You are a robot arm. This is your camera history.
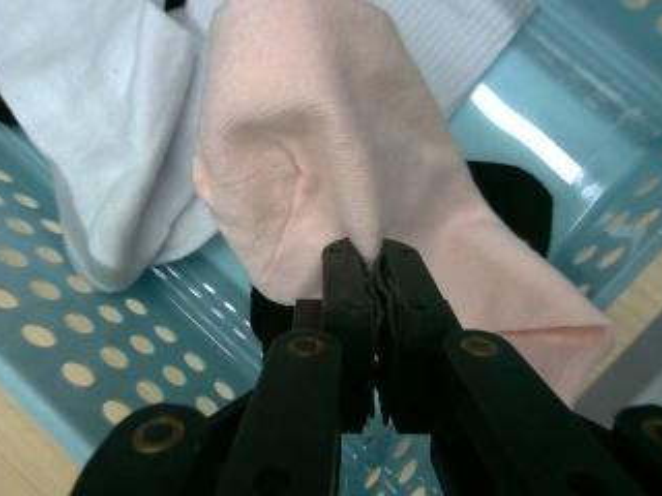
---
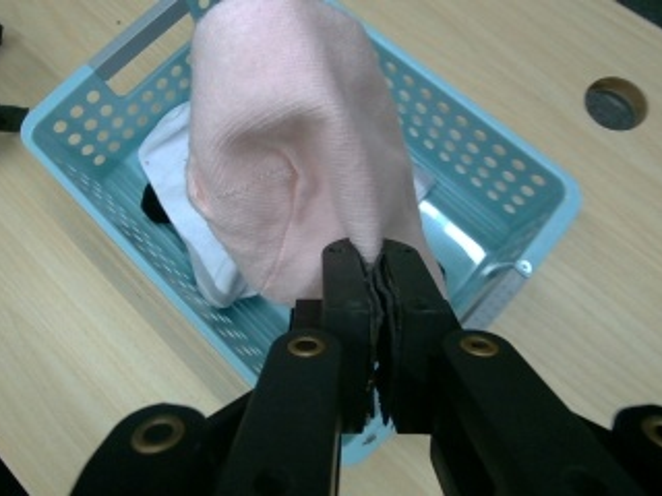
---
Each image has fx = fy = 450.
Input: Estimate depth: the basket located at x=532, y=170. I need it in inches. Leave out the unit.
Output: 11
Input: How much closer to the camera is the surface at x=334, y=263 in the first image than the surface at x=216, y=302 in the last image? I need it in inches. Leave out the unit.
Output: 8
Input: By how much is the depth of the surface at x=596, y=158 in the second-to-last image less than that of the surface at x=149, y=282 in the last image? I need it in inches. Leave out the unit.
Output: 7
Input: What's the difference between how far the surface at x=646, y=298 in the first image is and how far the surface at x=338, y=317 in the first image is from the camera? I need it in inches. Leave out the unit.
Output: 4
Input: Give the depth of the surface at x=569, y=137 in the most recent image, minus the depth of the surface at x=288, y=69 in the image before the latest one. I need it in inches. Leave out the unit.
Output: 11
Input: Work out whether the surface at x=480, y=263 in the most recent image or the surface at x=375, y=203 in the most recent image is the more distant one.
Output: surface at x=480, y=263 in the most recent image
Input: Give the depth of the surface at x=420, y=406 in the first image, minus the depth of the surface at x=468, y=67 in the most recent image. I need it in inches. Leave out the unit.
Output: -12
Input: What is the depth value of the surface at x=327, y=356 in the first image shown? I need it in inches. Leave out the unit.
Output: 3
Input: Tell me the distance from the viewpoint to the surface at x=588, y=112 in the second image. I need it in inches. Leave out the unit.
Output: 14
